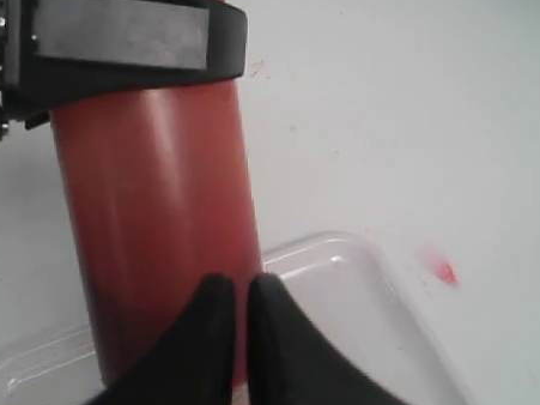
Prompt: Which of the two, the tray seen at (x=376, y=315) or pixel (x=428, y=199), is further from the camera?
Response: pixel (x=428, y=199)

Prompt: checking depth order, pixel (x=195, y=48) or pixel (x=443, y=265) nearer the camera?
Response: pixel (x=195, y=48)

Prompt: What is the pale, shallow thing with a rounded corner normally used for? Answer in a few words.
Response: holding or carrying things

Prompt: Next, the distance between the spot seen at (x=155, y=183) and pixel (x=384, y=222). I need it in mm.
Response: about 281 mm

Prompt: I want to know how far the spot seen at (x=155, y=183) is from the camera. I need it in mm.
Response: about 166 mm

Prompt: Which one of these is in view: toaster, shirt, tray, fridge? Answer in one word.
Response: tray

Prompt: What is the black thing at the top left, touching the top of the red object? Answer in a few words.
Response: part of a gripper

